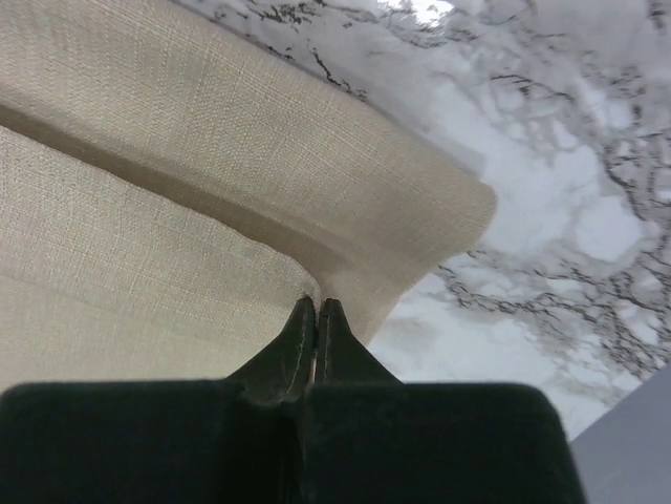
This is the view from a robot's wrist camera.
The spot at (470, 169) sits 146 millimetres from the camera.
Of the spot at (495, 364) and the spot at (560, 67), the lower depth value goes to the spot at (560, 67).
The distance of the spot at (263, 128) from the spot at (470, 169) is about 73 millimetres.
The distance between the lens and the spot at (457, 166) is 145 millimetres.
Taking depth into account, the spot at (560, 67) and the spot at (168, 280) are 156 millimetres apart.
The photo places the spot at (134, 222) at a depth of 148 millimetres.
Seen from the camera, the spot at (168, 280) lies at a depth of 160 millimetres.
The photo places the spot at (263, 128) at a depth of 135 millimetres.
